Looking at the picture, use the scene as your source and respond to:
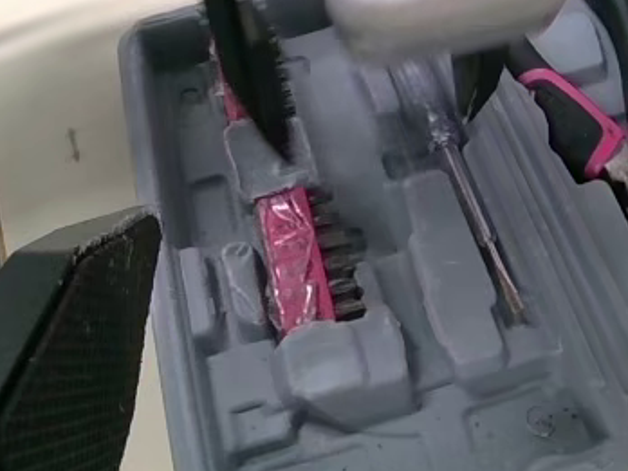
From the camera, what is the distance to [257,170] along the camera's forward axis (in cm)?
24.2

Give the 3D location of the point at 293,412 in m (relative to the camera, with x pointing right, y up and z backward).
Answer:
(-0.006, -0.051, -0.212)

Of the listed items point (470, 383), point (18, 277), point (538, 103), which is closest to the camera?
point (18, 277)

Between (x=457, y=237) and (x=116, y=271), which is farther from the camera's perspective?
(x=457, y=237)

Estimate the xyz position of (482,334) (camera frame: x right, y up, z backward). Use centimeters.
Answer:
(5.0, -2.9, -20.9)

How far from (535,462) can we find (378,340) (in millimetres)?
53

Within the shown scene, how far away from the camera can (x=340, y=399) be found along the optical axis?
207 mm

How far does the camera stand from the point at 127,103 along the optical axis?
254 mm

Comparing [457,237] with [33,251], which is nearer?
[33,251]

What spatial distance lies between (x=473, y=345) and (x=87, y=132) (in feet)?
0.569

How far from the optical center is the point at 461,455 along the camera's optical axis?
0.195 meters

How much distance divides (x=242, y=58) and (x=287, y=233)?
0.193 feet

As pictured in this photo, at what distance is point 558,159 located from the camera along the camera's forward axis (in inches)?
9.06

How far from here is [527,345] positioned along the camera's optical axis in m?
0.206

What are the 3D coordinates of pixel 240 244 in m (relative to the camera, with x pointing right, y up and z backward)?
(-0.024, -0.003, -0.233)

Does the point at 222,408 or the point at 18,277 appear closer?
the point at 18,277

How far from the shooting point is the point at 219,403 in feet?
0.713

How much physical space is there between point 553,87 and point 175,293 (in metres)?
0.143

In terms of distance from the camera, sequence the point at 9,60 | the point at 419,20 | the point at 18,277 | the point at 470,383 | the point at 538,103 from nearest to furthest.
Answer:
the point at 18,277 → the point at 419,20 → the point at 470,383 → the point at 538,103 → the point at 9,60

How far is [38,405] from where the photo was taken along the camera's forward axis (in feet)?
0.211

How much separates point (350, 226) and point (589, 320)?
0.256 ft

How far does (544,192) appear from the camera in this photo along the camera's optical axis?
22.5cm

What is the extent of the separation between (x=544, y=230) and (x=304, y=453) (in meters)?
0.099
